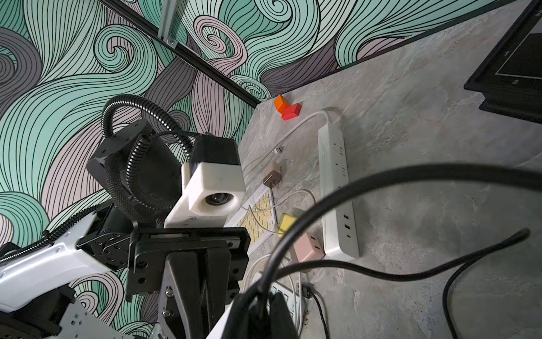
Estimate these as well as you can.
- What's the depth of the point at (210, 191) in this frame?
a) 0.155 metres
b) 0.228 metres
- a
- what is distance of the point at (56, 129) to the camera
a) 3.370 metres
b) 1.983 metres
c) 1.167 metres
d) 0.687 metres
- d
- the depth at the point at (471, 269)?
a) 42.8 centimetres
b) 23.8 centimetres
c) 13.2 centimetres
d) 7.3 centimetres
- b
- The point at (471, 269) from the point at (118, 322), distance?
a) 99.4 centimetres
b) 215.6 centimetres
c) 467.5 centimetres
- a
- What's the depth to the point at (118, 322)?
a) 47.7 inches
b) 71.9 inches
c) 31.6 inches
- c
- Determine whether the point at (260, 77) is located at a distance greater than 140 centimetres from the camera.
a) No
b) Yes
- a
